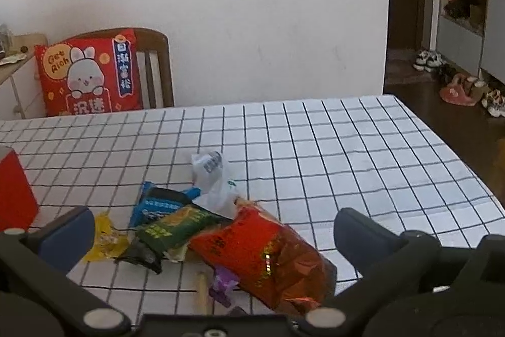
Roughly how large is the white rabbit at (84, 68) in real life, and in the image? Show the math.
Actual size ≈ 14.2 cm
Edge pixels: (84, 50), (86, 94)
Size in the image = √((86 − 84)² + (94 − 50)²) = 44 px
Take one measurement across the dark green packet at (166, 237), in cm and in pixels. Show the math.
Actual size ≈ 10.0 cm
Edge pixels: (132, 263), (205, 209)
Size in the image = √((205 − 132)² + (263 − 209)²) = 91 px
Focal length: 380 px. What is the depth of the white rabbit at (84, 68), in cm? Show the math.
Depth = focal length × actual size ÷ size in the image = 380 × 14.2 ÷ 44 = 122.6 cm
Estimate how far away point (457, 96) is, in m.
2.043
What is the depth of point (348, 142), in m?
0.569
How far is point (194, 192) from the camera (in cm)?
46.1
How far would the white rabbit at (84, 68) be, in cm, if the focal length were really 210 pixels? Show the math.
Depth = focal length × actual size ÷ size in the image = 210 × 14.2 ÷ 44 = 67.8 cm
